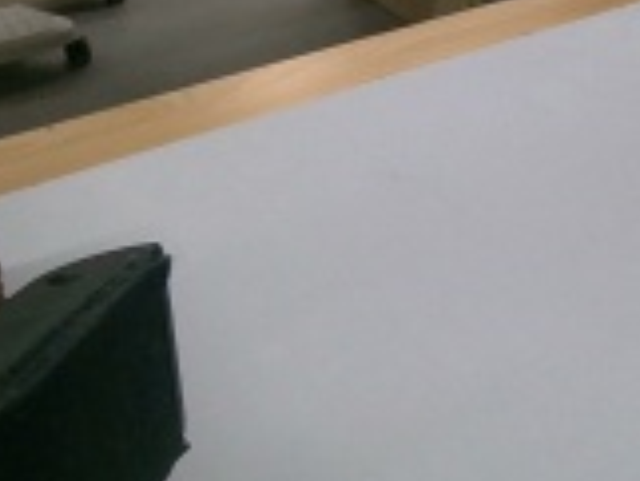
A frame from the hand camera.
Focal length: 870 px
Does the surface at (387, 312) sit beyond the 0.2 m mark from the camera? Return a boolean. Answer: true
Does the surface at (248, 89) sit beyond the 1 m mark from the camera? Return a boolean. Answer: false
Does the surface at (117, 172) sit beyond the 0.7 m mark from the camera? Return a boolean. Answer: false
Does the surface at (220, 21) sit beyond the 3 m mark from the camera? Return a boolean. Answer: false
Does the surface at (606, 77) sit beyond the 0.28 m mark from the camera? Return a boolean. Answer: true
Does the surface at (1, 212) sit beyond the 0.3 m mark from the camera? Return a boolean. Answer: true
Please report the distance between the lens and the surface at (538, 375). Report lengths in m. Round it. Just the number. Answer: 0.32
What's the spatial distance between the surface at (606, 77) and the surface at (117, 172) in m? Round it. Just the number. Answer: 0.28
